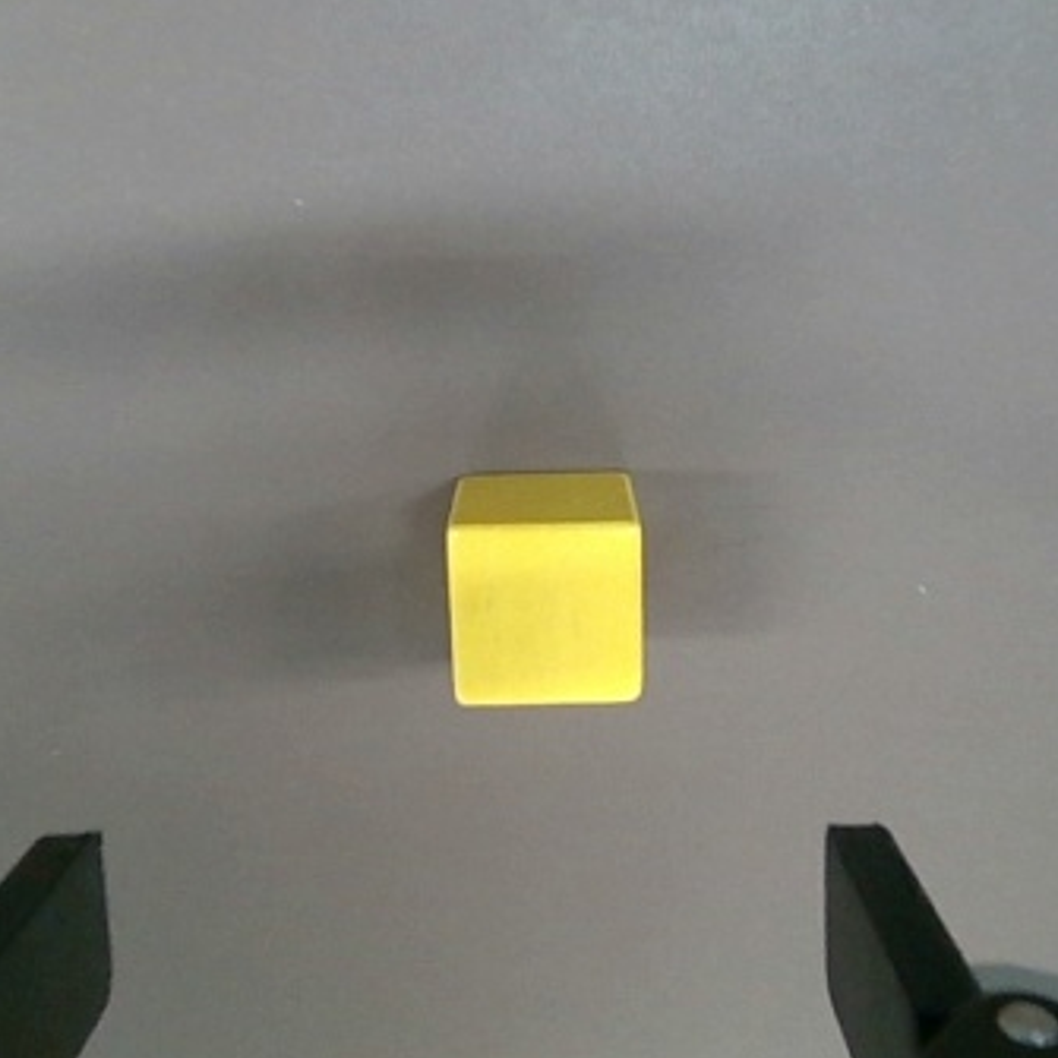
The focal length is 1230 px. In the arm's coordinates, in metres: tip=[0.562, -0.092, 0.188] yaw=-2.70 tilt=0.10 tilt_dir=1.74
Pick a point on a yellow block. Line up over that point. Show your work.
Yellow block: pixel (544, 592)
Where the gripper would land: (513, 525)
Offset right in the image ≈ 0.007 m
Offset up in the image ≈ -0.016 m
Image right, in the arm's axes = (cos(yaw), sin(yaw)) = (cos(-2.70), sin(-2.70)) = (-0.904, -0.427)
Image up, in the arm's axes = (-sin(yaw), cos(yaw)) = (0.427, -0.904)
Move = offset right × image right + offset up × image up = 0.007 × (-0.904, -0.427) + (-0.016) × (0.427, -0.904) = (-0.013, 0.011) m
Goal = tip + move = (0.562, -0.092) + (-0.013, 0.011) = (0.549, -0.081) m
Distance to move = √((-0.013)² + 0.011²) = 0.017 m
Lined up already (within 0.02 m)? 0.017 < 0.02, so yes
